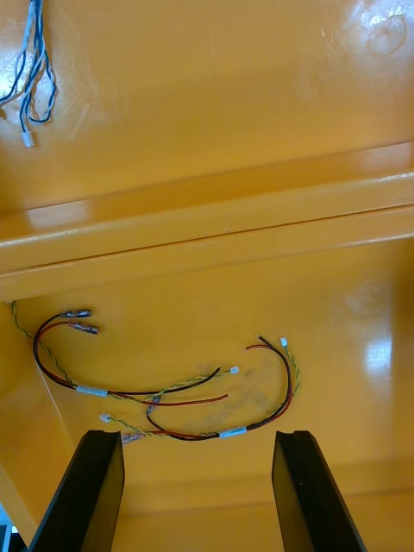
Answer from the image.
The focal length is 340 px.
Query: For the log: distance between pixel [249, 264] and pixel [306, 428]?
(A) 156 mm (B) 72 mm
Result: (A) 156 mm
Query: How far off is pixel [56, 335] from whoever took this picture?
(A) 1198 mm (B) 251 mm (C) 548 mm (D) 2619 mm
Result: (B) 251 mm
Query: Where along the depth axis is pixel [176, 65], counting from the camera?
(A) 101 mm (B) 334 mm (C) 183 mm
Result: (C) 183 mm
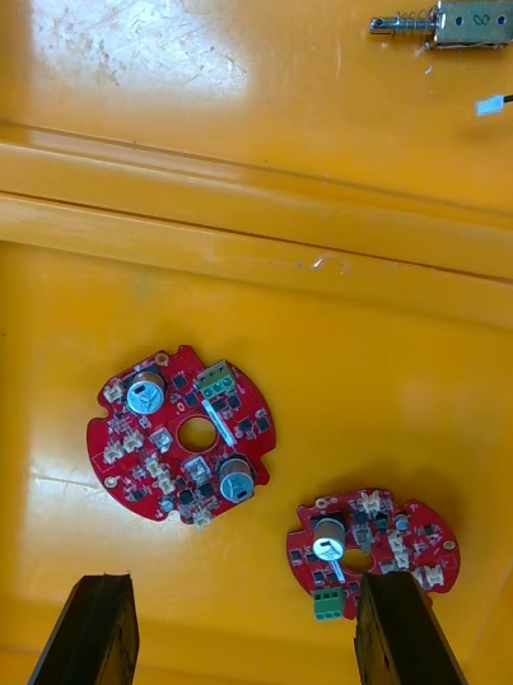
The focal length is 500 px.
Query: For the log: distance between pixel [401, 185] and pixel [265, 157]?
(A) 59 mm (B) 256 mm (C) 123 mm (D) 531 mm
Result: (A) 59 mm
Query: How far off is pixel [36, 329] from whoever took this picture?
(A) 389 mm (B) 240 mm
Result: (B) 240 mm
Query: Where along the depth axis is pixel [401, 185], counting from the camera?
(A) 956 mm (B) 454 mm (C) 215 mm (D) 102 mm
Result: (C) 215 mm
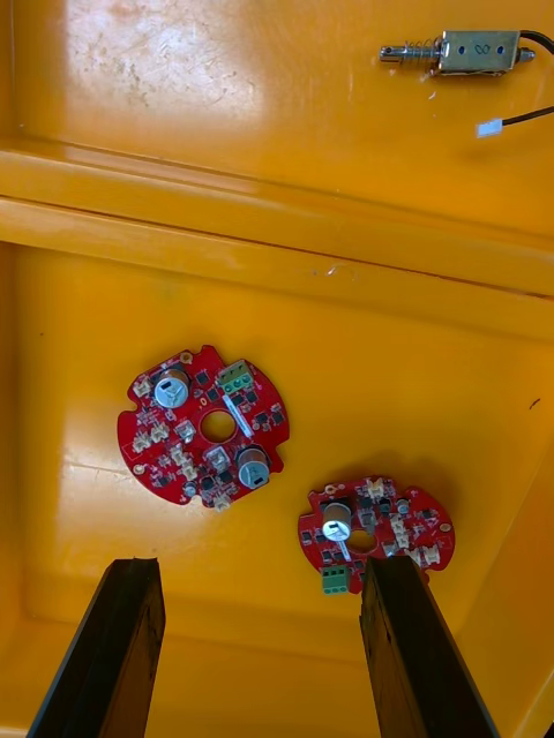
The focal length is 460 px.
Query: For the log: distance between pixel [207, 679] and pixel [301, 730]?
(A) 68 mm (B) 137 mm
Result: (A) 68 mm
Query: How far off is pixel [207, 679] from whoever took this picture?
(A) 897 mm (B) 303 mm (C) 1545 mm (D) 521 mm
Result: (B) 303 mm
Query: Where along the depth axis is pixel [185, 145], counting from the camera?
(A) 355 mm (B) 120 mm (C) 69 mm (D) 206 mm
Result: (D) 206 mm
